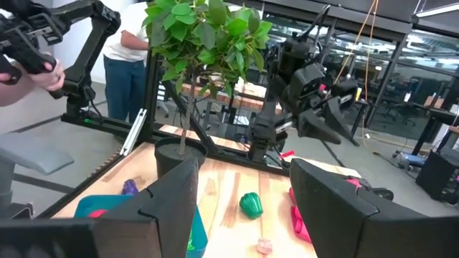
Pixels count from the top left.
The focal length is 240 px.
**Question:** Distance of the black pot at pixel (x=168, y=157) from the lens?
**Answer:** approx. 488 mm

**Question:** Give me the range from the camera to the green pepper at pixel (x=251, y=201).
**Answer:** approx. 504 mm

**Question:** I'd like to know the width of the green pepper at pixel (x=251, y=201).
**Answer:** approx. 43 mm

